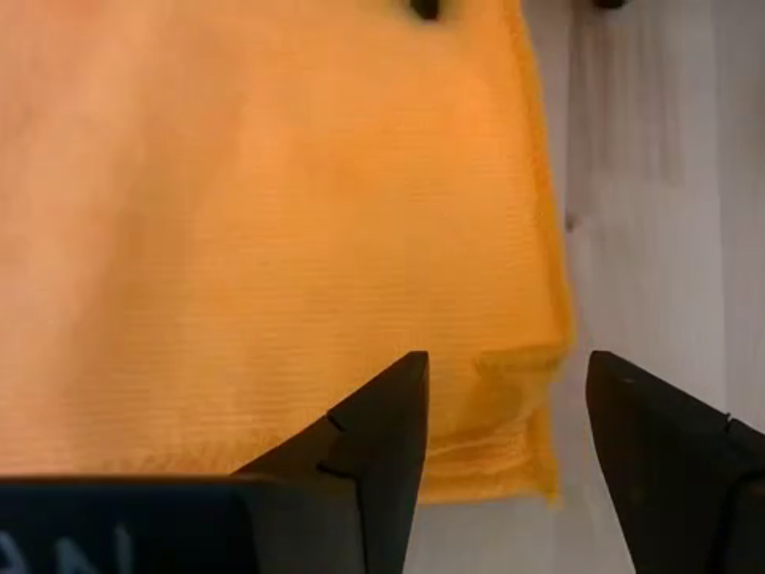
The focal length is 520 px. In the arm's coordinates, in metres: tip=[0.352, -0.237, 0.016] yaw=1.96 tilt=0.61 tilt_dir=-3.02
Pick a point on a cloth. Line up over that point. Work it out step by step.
Cloth: at (252, 212)
Going straight down, the gripper lands at: (487, 386)
Offset right in the image ≈ -0.059 m
Offset up in the image ≈ 0.043 m
Image right, in the arm's axes = (cos(yaw), sin(yaw)) = (cos(1.96), sin(1.96)) = (-0.379, 0.925)
Image up, in the arm's axes = (-sin(yaw), cos(yaw)) = (-0.925, -0.379)
Move = offset right × image right + offset up × image up = -0.059 × (-0.379, 0.925) + 0.043 × (-0.925, -0.379) = (-0.017, -0.071) m
Goal = tip + move = (0.352, -0.237) + (-0.017, -0.071) = (0.335, -0.308) m
Distance to move = √((-0.017)² + (-0.071)²) = 0.073 m
Lined up to begin with (within 0.02 m)? 0.073 ≥ 0.02, so no
